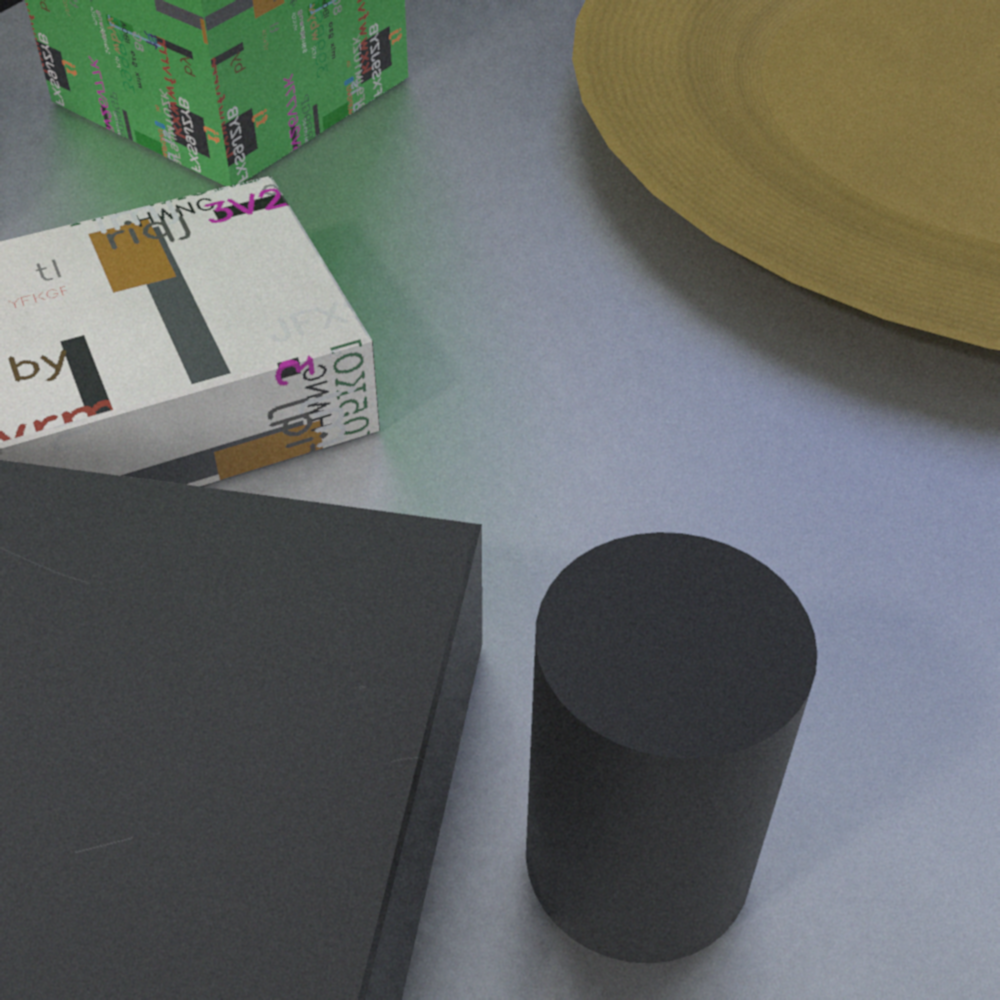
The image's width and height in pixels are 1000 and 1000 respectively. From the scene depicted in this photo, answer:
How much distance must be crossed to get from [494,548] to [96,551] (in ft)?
0.268

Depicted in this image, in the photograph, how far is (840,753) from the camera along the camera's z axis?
0.237 metres

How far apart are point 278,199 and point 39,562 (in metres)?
0.120

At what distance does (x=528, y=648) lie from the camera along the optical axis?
253mm

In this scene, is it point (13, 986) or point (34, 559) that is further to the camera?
point (34, 559)

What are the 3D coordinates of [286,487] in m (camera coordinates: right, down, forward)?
(-0.045, -0.003, 0.281)

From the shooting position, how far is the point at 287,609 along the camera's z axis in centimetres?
21.3

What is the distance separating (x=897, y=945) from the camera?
213 mm

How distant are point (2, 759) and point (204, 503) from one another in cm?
5.5

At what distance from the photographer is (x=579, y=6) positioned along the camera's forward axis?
42.6 centimetres

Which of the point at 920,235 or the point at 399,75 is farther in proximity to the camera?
the point at 399,75

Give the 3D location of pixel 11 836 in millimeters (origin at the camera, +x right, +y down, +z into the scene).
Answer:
(-68, 47, 186)

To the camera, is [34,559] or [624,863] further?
[34,559]

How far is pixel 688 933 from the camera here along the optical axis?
20.5 cm

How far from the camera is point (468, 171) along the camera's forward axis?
36.2 centimetres

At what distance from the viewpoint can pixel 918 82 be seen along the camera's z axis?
388mm

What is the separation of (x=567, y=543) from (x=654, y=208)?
0.395ft

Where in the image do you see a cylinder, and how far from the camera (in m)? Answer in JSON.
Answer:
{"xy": [660, 739], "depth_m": 0.168}
